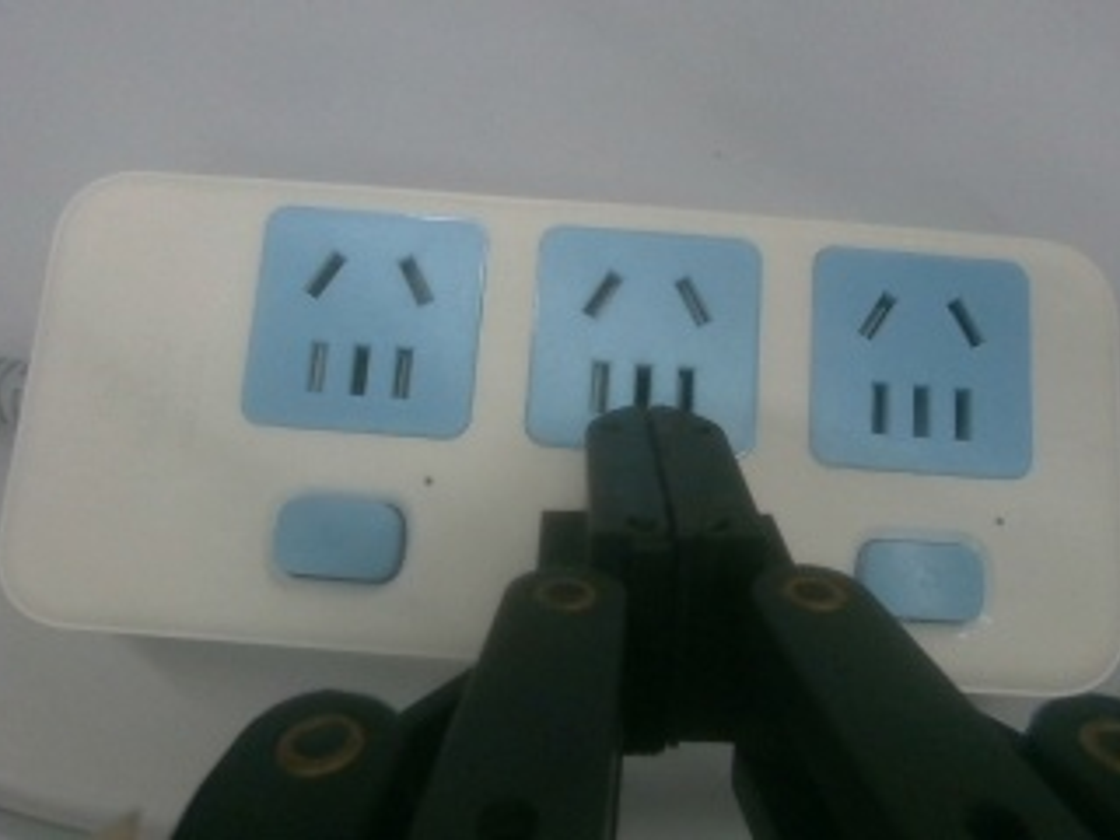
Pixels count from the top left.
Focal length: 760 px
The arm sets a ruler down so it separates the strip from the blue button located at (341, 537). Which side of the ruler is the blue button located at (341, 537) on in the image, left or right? right
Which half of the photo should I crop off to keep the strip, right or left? right
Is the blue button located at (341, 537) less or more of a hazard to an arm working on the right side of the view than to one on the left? less
